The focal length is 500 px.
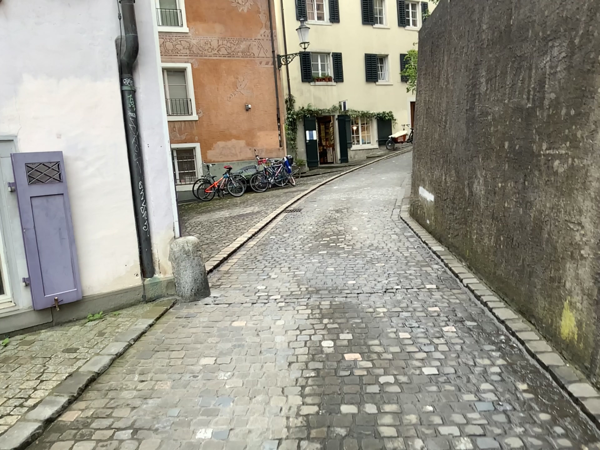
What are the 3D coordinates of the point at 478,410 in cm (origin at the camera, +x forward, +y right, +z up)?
(253, 93, -94)

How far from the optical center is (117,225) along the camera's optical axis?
413 cm

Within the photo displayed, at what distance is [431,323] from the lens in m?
3.63

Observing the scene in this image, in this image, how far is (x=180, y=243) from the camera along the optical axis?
4.38m

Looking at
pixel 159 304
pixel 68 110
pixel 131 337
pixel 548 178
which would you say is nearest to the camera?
pixel 548 178

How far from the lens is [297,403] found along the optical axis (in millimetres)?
2688

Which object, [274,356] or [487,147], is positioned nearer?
[274,356]

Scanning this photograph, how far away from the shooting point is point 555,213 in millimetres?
3072

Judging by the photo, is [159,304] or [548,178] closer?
[548,178]

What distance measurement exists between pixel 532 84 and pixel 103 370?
11.2 ft

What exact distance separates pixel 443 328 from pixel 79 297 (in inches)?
109

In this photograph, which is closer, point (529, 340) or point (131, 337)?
point (529, 340)

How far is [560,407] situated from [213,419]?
1.75 m

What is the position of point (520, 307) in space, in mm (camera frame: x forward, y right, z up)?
(3586, 1619, -588)

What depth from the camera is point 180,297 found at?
14.2ft

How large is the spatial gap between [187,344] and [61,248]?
1243 millimetres

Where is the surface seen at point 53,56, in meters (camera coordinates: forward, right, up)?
(3.76, -1.82, 1.27)

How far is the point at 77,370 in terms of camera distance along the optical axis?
3.08 meters

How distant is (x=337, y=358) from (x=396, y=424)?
2.54 ft

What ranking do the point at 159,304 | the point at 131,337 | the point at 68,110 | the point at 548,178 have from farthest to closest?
the point at 159,304, the point at 68,110, the point at 131,337, the point at 548,178

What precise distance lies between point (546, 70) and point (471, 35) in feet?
5.82

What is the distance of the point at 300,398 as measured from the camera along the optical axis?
2.73m

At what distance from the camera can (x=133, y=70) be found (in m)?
4.20
